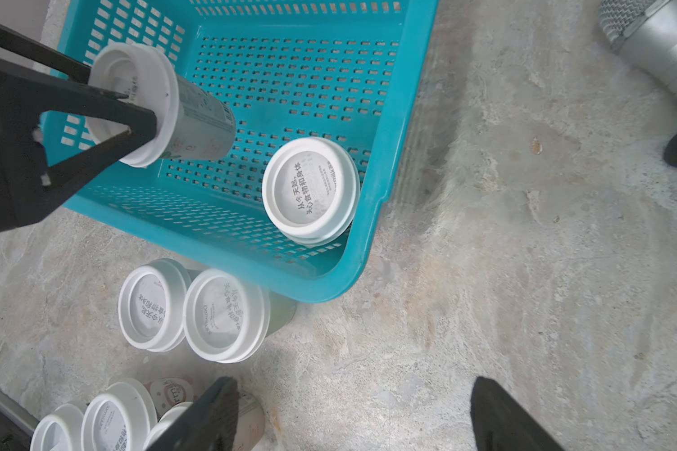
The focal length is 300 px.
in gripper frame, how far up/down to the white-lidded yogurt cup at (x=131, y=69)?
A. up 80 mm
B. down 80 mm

A

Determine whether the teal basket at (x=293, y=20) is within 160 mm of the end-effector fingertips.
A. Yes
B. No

B

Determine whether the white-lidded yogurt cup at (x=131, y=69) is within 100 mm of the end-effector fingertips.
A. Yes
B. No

B

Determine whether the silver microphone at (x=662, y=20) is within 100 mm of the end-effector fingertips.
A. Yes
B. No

B

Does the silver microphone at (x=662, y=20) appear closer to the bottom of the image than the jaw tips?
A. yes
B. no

B

